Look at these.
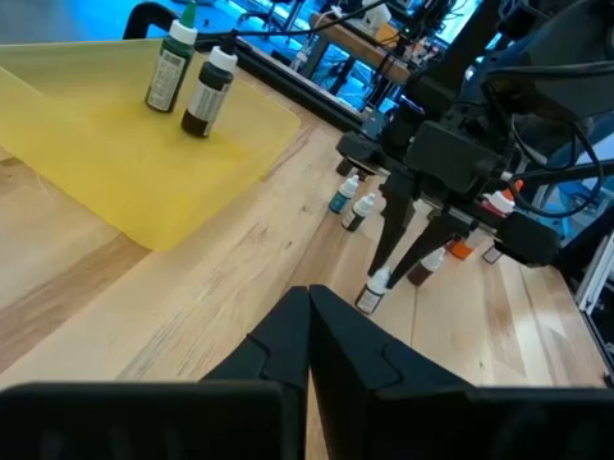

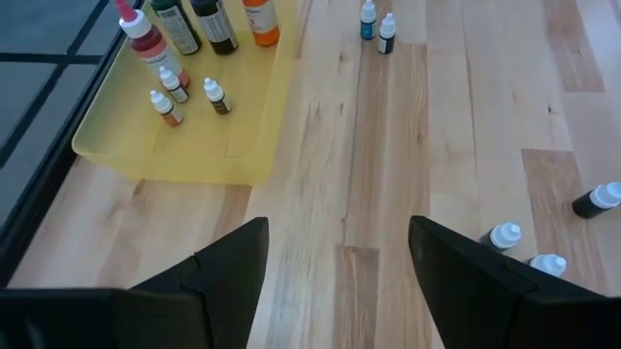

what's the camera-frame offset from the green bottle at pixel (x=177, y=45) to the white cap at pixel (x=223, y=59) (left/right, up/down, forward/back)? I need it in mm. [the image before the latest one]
50 mm right, 19 mm down, 10 mm back.

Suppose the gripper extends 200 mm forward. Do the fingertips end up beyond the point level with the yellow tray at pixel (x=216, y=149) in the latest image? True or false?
False.

